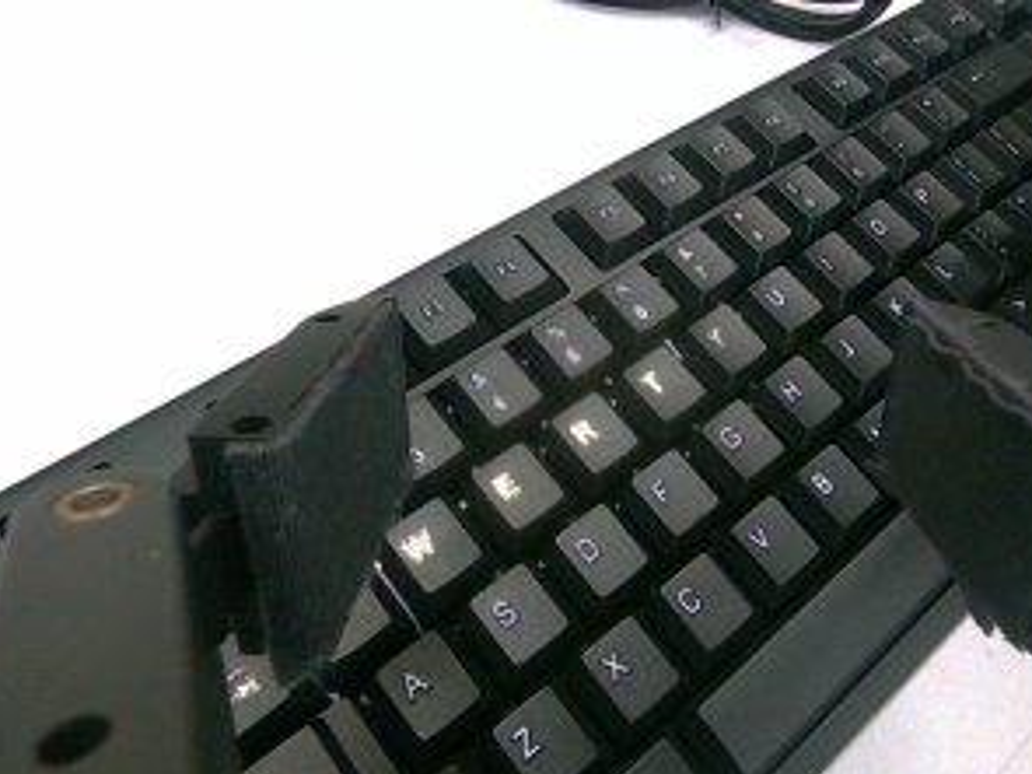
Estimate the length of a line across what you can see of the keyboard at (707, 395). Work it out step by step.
Real span ≈ 12.8 cm
Edge pixels: (512, 217), (957, 623)
Span in pixels = sqrt((957 - 512)^2 + (623 - 217)^2) = 602 px
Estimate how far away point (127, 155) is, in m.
0.190
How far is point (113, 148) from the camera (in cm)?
19.0
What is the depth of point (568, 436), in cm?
14.8
